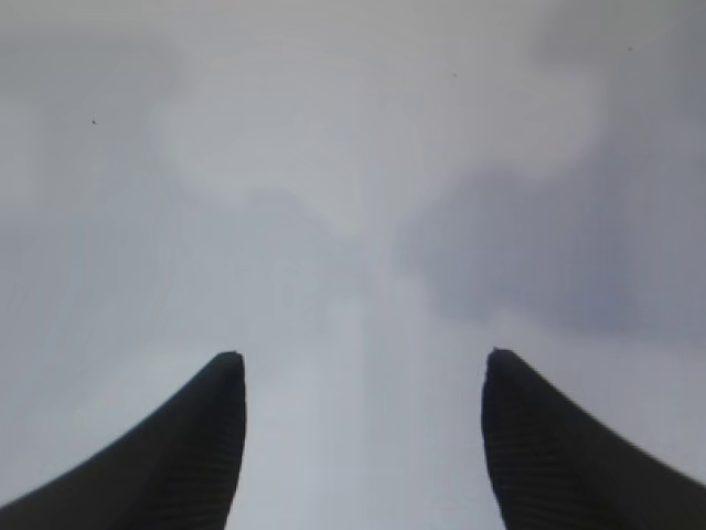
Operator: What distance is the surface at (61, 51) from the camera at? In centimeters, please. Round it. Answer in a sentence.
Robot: Looking through the camera, the surface at (61, 51) is about 26 centimeters away.
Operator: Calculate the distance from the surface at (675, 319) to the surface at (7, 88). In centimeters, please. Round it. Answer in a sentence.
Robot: A straight line from the surface at (675, 319) to the surface at (7, 88) would be 31 centimeters long.
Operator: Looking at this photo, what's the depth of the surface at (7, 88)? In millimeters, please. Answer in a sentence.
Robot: The surface at (7, 88) appears at a camera distance of 259 millimeters.
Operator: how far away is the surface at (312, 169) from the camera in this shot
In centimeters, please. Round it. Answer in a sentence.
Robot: Relative to the camera, the surface at (312, 169) sits at a depth of 24 centimeters.
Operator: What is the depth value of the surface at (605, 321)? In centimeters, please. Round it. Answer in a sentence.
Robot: The estimated depth of the surface at (605, 321) from the camera is 22 centimeters.
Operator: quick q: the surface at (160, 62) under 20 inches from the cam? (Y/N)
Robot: Y
